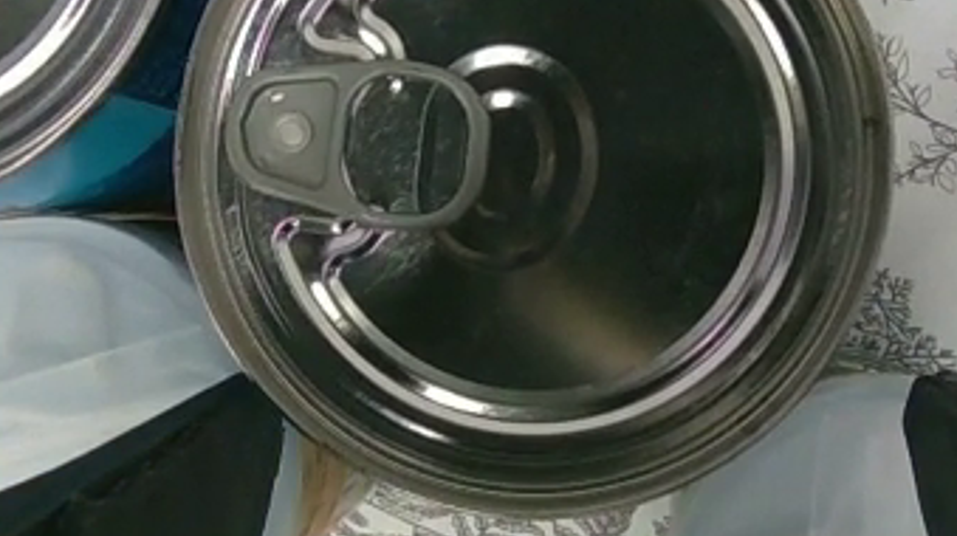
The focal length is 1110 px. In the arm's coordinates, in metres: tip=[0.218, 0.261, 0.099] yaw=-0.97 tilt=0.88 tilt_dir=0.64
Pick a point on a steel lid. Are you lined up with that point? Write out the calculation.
Steel lid: pixel (642, 280)
Spot straight below the gripper: (594, 396)
Gap right in the picture ~ 0.006 m
Gap up in the picture ~ 0.016 m
Picture right, in the arm's axes = (cos(yaw), sin(yaw)) = (cos(-0.97), sin(-0.97)) = (0.565, -0.825)
Picture up, in the arm's axes = (-sin(yaw), cos(yaw)) = (0.825, 0.565)
Move = gap right * picture right + gap up * picture up = 0.006 * (0.565, -0.825) + 0.016 * (0.825, 0.565) = (0.017, 0.004) m
New position = tip + move = (0.218, 0.261) + (0.017, 0.004) = (0.235, 0.265) m
Distance to move = sqrt(0.017**2 + 0.004**2) = 0.017 m
Lined up (within 0.02 m)? 0.017 < 0.02, so yes
